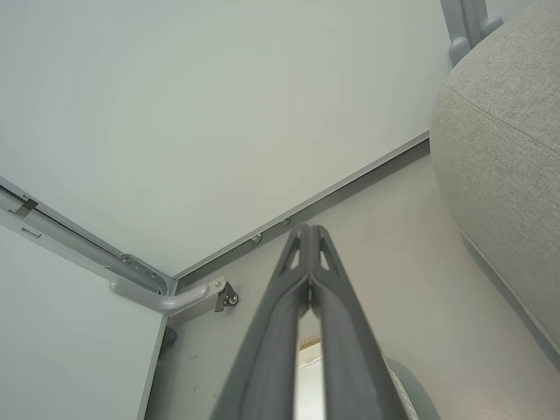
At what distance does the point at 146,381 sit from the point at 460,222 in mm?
742

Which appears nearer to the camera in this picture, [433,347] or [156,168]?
[433,347]

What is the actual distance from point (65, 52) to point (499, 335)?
0.847 meters

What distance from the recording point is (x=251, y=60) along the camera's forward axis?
537 millimetres

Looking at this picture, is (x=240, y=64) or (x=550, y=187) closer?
(x=550, y=187)

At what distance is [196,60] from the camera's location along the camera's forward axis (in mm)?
531

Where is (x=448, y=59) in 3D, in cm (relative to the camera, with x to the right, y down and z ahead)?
(34.0, -30.4, 54.6)

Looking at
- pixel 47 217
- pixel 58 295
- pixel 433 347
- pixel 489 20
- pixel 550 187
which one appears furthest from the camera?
pixel 47 217

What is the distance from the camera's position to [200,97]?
0.574 m

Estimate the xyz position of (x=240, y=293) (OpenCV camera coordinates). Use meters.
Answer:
(-0.110, 0.233, 0.808)

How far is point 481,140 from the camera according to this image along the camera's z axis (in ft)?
0.847

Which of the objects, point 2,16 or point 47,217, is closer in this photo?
point 2,16

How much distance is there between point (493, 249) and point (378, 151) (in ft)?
1.342

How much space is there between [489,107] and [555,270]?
0.503 feet

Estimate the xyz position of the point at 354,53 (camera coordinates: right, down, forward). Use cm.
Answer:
(14.3, -30.0, 53.6)

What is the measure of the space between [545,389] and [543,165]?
1.091 feet

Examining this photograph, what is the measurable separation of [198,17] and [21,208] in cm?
58.4

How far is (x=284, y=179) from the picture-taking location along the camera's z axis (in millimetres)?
709

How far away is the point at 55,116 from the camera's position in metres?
0.578

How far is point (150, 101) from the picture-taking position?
0.573 m

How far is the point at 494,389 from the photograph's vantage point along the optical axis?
365 millimetres

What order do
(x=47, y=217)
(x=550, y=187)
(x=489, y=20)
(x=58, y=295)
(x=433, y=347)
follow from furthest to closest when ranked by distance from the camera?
1. (x=47, y=217)
2. (x=58, y=295)
3. (x=489, y=20)
4. (x=433, y=347)
5. (x=550, y=187)

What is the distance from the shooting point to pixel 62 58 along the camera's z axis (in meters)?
0.511
